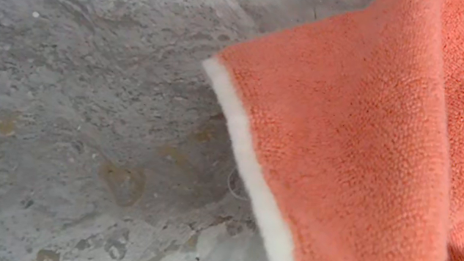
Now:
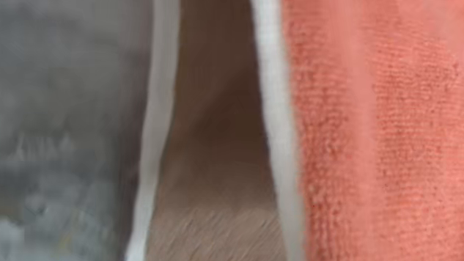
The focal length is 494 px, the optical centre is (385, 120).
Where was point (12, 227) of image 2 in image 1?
out of view
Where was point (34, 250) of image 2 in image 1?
out of view
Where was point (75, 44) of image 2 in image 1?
out of view
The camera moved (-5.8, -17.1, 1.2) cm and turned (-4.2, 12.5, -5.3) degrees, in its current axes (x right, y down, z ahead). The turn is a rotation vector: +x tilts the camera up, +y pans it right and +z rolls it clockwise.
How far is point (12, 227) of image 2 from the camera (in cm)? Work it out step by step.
Match in image 1: out of view, so can't triangulate
Depth by eye ~ 12.1 cm
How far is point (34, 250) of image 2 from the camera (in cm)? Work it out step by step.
Match in image 1: out of view, so can't triangulate
Depth by eye ~ 12.4 cm
